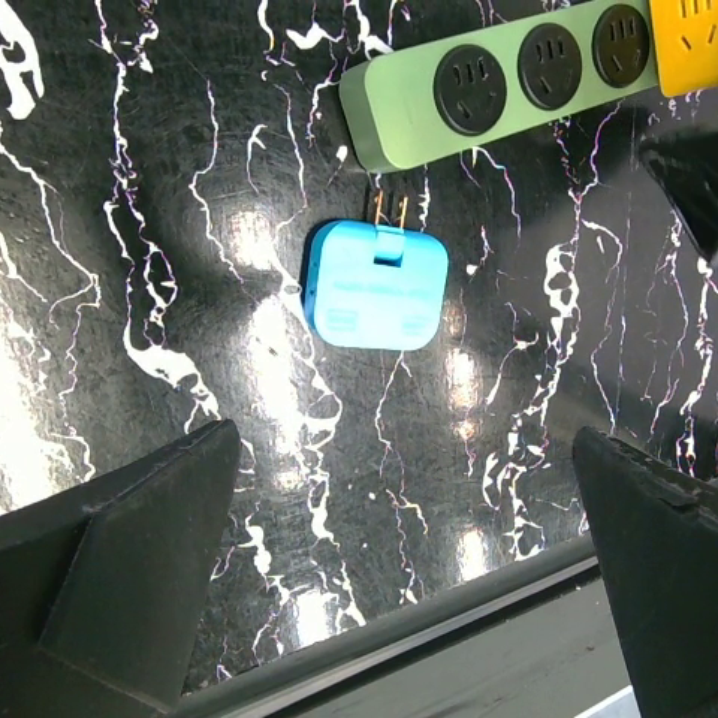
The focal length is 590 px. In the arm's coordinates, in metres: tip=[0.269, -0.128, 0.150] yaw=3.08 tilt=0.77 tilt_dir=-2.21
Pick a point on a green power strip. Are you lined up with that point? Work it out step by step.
Green power strip: pixel (407, 118)
Spot straight below the gripper: (268, 339)
Offset right in the picture ≈ 0.054 m
Offset up in the picture ≈ 0.096 m
Picture right, in the arm's axes = (cos(yaw), sin(yaw)) = (cos(3.08), sin(3.08)) = (-0.998, 0.062)
Picture up, in the arm's axes = (-sin(yaw), cos(yaw)) = (-0.062, -0.998)
Move = offset right × picture right + offset up × picture up = 0.054 × (-0.998, 0.062) + 0.096 × (-0.062, -0.998) = (-0.060, -0.092) m
Goal = tip + move = (0.269, -0.128) + (-0.060, -0.092) = (0.209, -0.220) m
Length of the move = √((-0.060)² + (-0.092)²) = 0.110 m
Lined up (within 0.02 m)? 0.110 ≥ 0.02, so no
